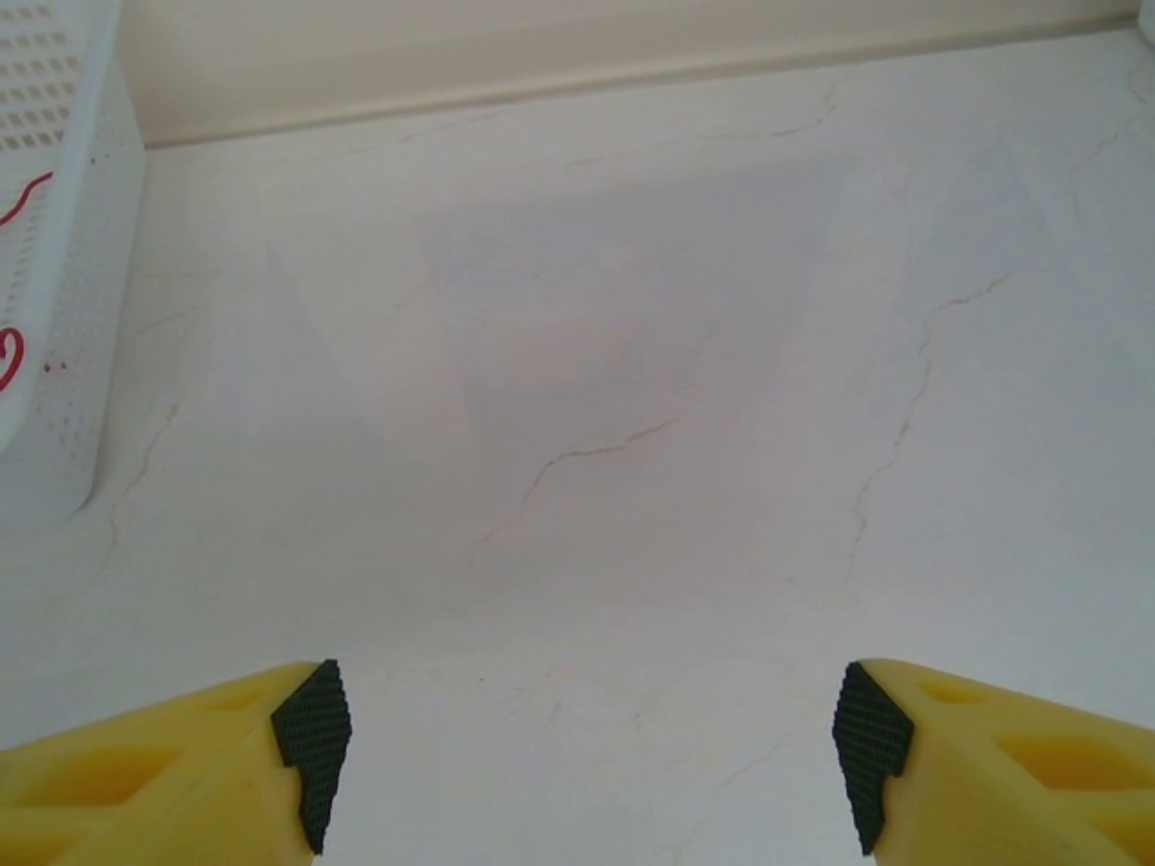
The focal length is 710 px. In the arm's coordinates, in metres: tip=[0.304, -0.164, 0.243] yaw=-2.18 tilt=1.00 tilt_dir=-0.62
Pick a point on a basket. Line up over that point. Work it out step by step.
Basket: at (85, 190)
Going straight down, the gripper lands at: (585, 809)
Gap right in the picture ≈ -0.233 m
Gap up in the picture ≈ 0.253 m
Picture right, in the arm's axes = (cos(yaw), sin(yaw)) = (cos(-2.18), sin(-2.18)) = (-0.572, -0.820)
Picture up, in the arm's axes = (-sin(yaw), cos(yaw)) = (0.820, -0.572)
Move = gap right × picture right + gap up × picture up = -0.233 × (-0.572, -0.820) + 0.253 × (0.820, -0.572) = (0.341, 0.046) m
Goal = tip + move = (0.304, -0.164) + (0.341, 0.046) = (0.645, -0.118) m
Distance to move = √(0.341² + 0.046²) = 0.344 m
Lined up already (within 0.02 m)? 0.344 ≥ 0.02, so no
